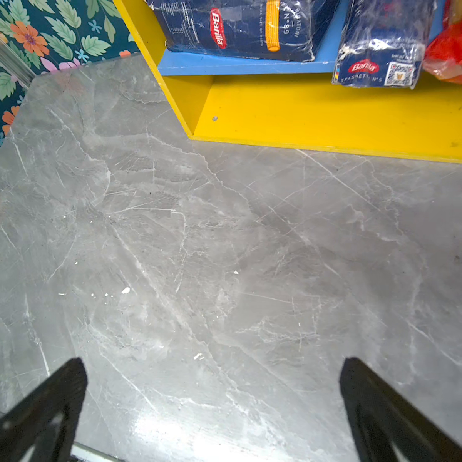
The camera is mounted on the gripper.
(1) What would it take, sideways and vertically, for the arm to point at the narrow dark blue Barilla carton located at (388, 26) in centimetres?
Solution: Shift 14.0 cm to the right and 12.5 cm up.
(2) How much further along its pointing direction must the tool tip go to reach the level of the narrow dark blue Barilla carton located at (388, 26) in centimetres?
Solution: 18.0 cm from the fingertips.
